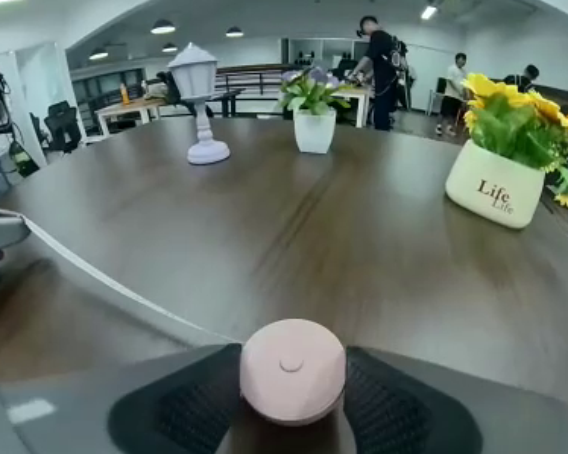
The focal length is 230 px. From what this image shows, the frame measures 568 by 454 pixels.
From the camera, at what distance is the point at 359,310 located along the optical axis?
0.470 feet

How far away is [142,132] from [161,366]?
2.745 feet

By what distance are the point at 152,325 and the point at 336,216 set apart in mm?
193

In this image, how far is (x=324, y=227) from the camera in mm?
221

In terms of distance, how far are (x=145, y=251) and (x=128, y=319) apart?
0.249ft

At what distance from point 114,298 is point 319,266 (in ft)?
0.544

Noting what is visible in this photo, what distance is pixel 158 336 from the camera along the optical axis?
13.0 cm

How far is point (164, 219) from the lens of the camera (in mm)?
242

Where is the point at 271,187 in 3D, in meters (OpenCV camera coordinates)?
(-0.017, -0.051, 0.294)

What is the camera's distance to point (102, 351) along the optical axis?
0.382 ft

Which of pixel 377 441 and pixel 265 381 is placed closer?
pixel 377 441

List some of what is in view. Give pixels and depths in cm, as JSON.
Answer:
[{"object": "pink tape measure", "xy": [293, 369], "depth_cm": 8.8}]

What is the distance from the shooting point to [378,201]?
0.261 metres

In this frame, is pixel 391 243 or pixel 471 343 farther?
pixel 391 243

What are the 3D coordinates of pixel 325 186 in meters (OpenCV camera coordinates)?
(0.055, -0.054, 0.296)

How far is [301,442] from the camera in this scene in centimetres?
8.3

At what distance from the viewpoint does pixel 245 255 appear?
7.52 inches

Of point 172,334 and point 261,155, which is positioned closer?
point 172,334
